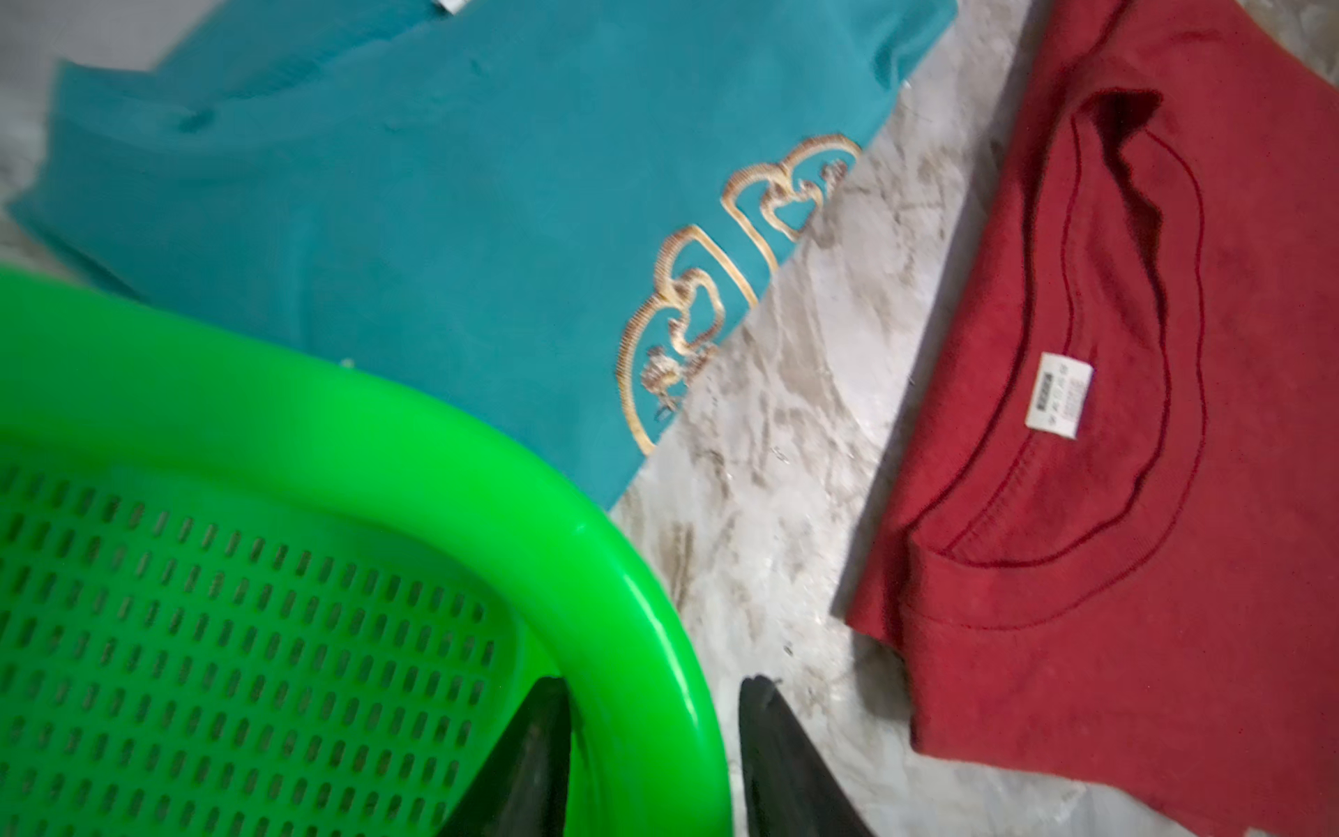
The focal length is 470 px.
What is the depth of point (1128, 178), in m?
0.179
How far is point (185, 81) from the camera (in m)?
0.138
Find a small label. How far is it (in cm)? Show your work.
Location: (1062, 373)
Edge pixels: (1049, 431), (1068, 357)
Apparent size = sqrt((1068 - 1049)^2 + (431 - 357)^2) = 76 px
Actual size: about 2.6 cm
Depth = focal length * actual size / apparent size = 470 * 2.6 / 76 = 16.1 cm
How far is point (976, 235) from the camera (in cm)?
18.5
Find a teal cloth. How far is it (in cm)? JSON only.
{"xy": [402, 187], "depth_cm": 14.0}
